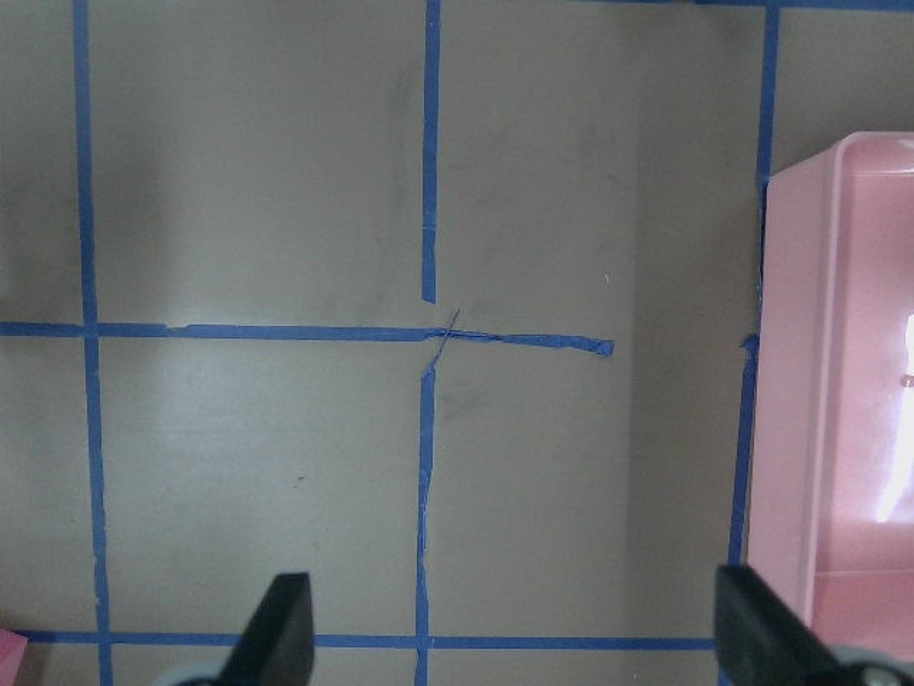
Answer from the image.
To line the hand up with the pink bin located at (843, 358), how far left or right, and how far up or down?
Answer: Needs 26.6 cm to the right and 1.5 cm up to point at the pink bin located at (843, 358).
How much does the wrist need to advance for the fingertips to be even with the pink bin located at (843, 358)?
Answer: 33.0 cm ahead.
